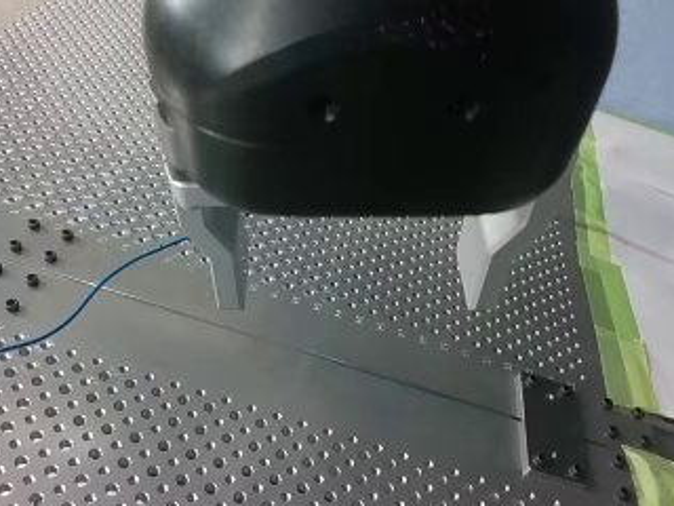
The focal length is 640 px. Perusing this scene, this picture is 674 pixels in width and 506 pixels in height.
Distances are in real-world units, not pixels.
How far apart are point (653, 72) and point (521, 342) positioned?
87.5 cm

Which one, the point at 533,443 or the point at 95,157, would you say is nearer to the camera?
the point at 533,443

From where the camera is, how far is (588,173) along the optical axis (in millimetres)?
901

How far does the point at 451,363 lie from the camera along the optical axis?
0.564 meters

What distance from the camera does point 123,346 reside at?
1.583ft

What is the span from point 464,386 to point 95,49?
0.603 meters

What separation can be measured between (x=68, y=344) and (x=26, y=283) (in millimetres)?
71

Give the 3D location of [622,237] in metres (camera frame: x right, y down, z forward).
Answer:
(0.349, -0.019, 0.807)

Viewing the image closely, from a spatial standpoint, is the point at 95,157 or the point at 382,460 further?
the point at 95,157

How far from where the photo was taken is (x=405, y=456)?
0.482 meters

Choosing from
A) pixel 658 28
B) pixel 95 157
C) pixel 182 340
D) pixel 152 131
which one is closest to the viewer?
pixel 182 340

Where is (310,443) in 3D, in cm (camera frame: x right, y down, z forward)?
(-1.9, 14.1, 46.7)

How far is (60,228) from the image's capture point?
21.85 inches

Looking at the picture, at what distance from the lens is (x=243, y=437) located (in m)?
0.454

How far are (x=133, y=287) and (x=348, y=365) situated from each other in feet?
0.627

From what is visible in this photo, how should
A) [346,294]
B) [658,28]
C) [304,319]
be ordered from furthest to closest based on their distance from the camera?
[658,28], [346,294], [304,319]

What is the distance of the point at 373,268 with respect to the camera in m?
0.630

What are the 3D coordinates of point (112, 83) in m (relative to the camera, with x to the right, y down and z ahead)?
(-0.264, -0.200, 0.751)

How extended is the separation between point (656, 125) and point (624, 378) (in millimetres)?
634

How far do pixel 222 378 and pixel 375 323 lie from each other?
0.512ft

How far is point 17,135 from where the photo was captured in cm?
63.3

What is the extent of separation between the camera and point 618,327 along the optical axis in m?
0.666
